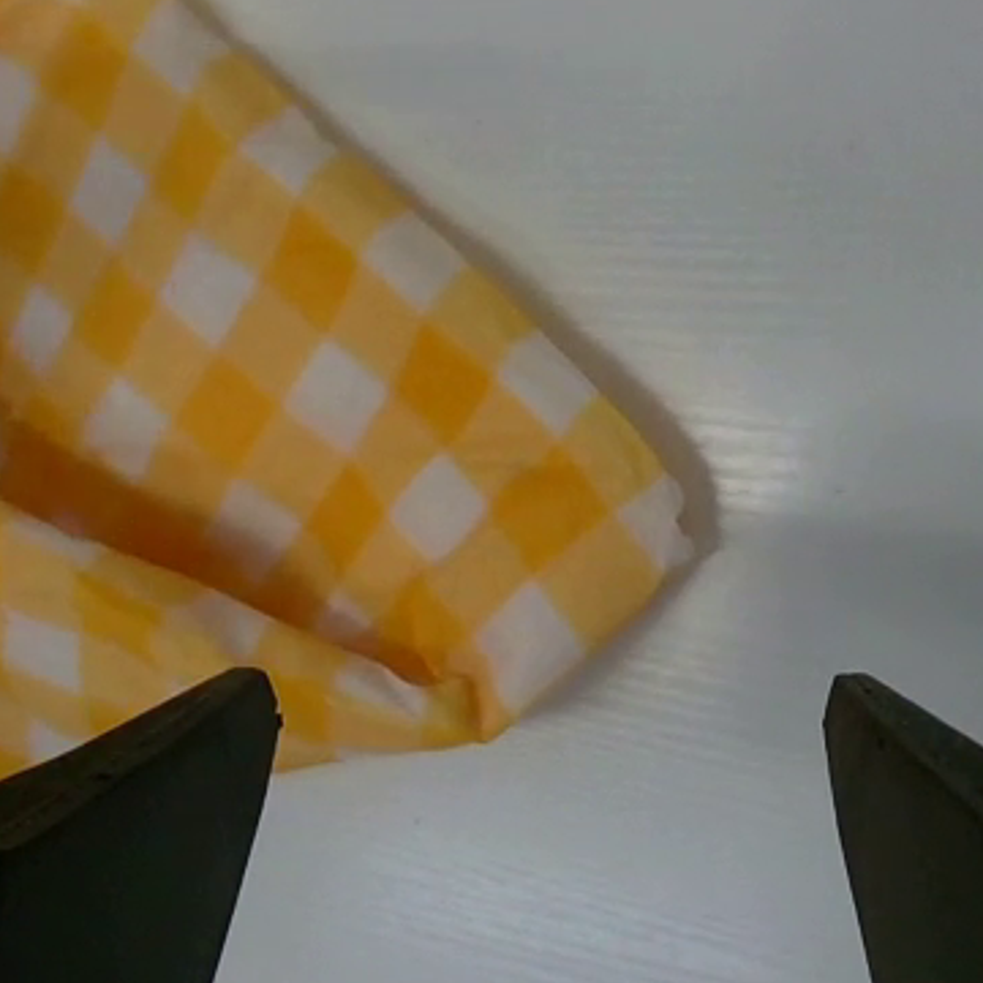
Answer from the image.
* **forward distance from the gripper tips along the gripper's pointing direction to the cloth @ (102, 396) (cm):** 15.1
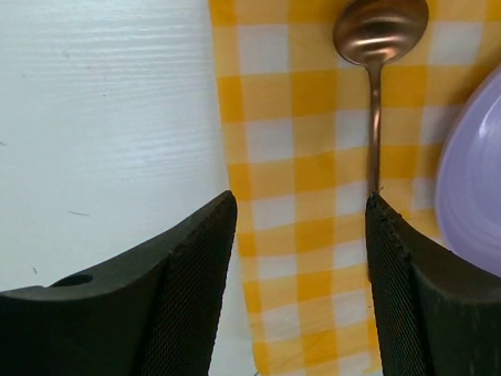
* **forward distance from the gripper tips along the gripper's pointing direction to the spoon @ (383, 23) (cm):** 9.8
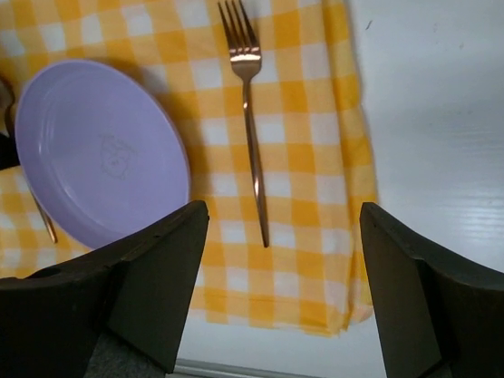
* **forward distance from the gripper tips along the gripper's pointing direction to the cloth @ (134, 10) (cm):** 21.1
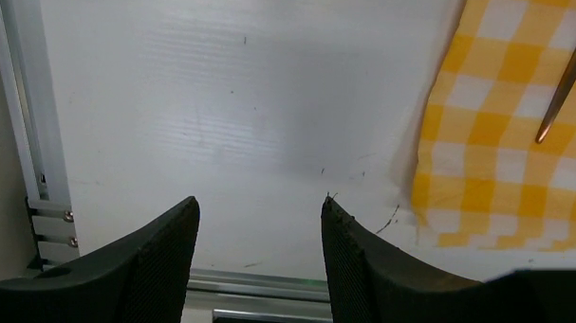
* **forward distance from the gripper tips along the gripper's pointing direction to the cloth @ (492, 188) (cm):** 7.8
